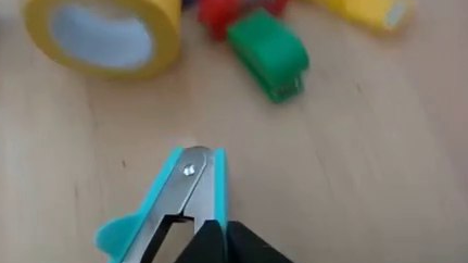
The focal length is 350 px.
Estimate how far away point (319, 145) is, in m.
0.144
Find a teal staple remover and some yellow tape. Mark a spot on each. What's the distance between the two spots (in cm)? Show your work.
Teal staple remover: at (187, 195), depth: about 12.1 cm
Yellow tape: at (124, 46), depth: about 14.8 cm
Gap across the image: about 6.7 cm
Depth gap = 14.8 - 12.1 = 2.7 cm
Straight-line distance = sqrt(gap across the image^2 + depth gap^2) = sqrt(6.7^2 + 2.7^2) = 7.2 cm
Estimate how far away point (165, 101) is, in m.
0.162
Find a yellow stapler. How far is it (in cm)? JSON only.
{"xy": [368, 4], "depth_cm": 15.0}
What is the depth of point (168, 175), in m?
0.127
